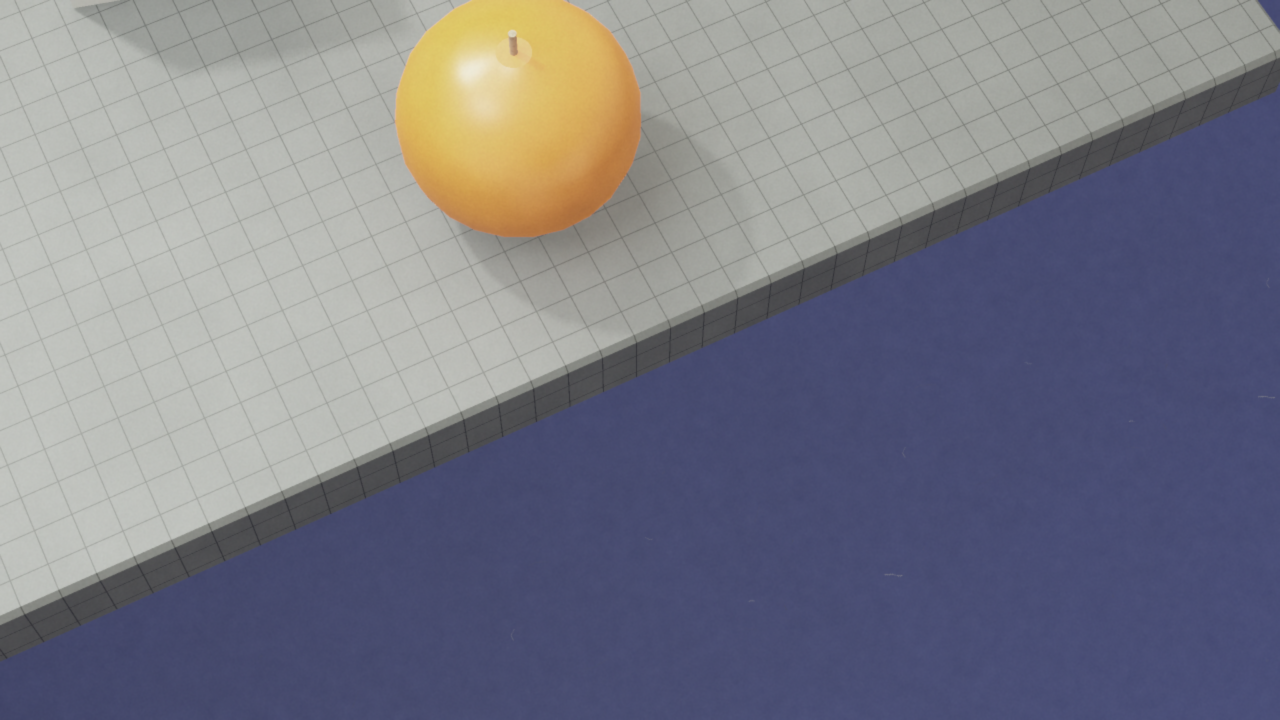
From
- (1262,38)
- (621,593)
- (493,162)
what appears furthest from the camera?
(621,593)

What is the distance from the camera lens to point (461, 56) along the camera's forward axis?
0.701 m

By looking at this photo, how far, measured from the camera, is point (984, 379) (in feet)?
5.184

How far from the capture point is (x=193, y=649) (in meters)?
1.494

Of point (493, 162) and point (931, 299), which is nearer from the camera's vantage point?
point (493, 162)

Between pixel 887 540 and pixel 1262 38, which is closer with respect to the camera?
pixel 1262 38

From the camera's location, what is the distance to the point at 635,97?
0.721 m

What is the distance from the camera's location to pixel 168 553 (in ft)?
2.328

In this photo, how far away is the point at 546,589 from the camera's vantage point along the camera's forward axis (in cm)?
151.3

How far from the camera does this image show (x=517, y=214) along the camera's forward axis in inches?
27.98

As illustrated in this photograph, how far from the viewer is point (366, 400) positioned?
2.388 ft

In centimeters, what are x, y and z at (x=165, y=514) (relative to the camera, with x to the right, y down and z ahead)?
(-14.6, 4.8, 71.1)

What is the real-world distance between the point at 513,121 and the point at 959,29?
0.590ft

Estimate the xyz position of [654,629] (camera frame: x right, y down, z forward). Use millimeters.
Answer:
(9, 175, 1501)

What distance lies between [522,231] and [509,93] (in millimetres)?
48

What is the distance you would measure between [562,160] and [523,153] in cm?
1.2

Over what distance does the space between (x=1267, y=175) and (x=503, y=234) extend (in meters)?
1.052

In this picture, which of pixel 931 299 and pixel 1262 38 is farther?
pixel 931 299

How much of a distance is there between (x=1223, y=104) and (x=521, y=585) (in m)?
0.803

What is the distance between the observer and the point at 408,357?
73.4cm

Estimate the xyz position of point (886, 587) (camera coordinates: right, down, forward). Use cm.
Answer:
(16.2, 14.9, 151.5)

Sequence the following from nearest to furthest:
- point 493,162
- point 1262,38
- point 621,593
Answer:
point 493,162 → point 1262,38 → point 621,593

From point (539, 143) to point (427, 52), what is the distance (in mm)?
48
